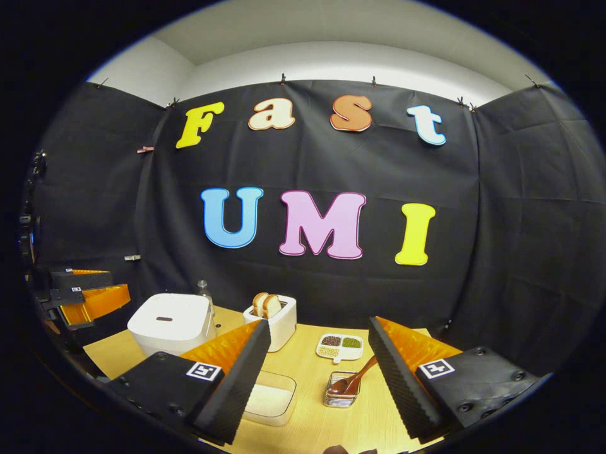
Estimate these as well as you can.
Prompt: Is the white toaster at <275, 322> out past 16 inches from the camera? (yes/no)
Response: Yes

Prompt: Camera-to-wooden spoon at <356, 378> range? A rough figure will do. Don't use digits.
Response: Thirteen inches

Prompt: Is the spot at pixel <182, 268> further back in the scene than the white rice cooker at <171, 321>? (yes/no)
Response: Yes

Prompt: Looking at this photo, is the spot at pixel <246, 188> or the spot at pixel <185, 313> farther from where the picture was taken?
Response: The spot at pixel <246, 188>

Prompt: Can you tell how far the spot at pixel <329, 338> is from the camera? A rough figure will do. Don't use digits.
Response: Twenty-five inches

